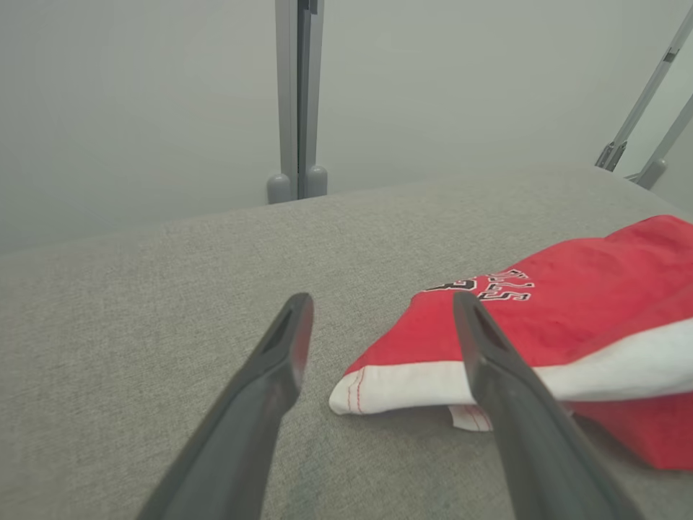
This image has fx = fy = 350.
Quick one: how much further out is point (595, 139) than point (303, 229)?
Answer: Around 65.6 cm, I think.
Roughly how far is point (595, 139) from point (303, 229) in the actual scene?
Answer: I'd say 106.1 cm.
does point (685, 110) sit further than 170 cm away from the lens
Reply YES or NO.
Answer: NO
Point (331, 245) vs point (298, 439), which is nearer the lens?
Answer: Point (298, 439), it seems.
